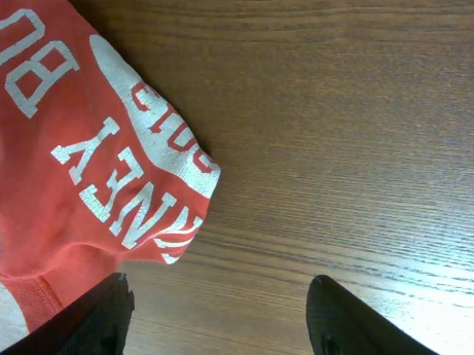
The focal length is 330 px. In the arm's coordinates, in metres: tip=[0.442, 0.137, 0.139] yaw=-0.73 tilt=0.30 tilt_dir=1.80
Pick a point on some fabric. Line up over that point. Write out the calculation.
Fabric: at (84, 200)
Spot straight below the gripper: (272, 167)
Gap right in the image ≈ -0.085 m
Gap up in the image ≈ -0.001 m
Image right, in the arm's axes = (cos(yaw), sin(yaw)) = (cos(-0.73), sin(-0.73)) = (0.745, -0.667)
Image up, in the arm's axes = (-sin(yaw), cos(yaw)) = (0.667, 0.745)
Move = gap right * image right + gap up * image up = -0.085 * (0.745, -0.667) + (-0.001) * (0.667, 0.745) = (-0.064, 0.056) m
Goal = tip + move = (0.442, 0.137) + (-0.064, 0.056) = (0.378, 0.193) m
Distance to move = sqrt((-0.064)^2 + 0.056^2) = 0.085 m
Lined up to begin with (within 0.02 m)? 0.085 >= 0.02, so no
